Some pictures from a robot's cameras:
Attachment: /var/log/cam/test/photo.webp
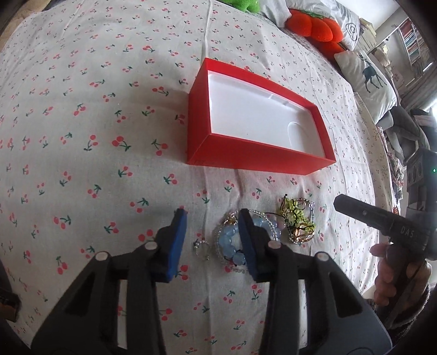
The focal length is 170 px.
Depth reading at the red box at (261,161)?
15.6 centimeters
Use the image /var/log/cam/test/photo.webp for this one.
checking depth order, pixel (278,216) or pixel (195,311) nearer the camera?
Pixel (195,311)
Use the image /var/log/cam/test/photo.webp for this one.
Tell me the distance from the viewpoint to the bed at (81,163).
11.2 centimeters
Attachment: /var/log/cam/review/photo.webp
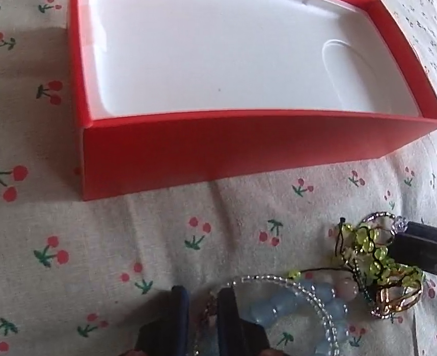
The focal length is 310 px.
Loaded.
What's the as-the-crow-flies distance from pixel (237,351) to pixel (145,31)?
10.6 centimeters
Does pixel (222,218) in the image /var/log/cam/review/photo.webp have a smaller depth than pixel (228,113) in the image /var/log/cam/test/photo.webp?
Yep
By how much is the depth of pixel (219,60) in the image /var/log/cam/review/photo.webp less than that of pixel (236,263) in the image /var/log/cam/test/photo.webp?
2.4 centimeters
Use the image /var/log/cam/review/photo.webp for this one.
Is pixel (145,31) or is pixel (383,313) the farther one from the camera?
Pixel (383,313)
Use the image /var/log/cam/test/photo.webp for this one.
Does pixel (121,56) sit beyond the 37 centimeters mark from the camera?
Nope
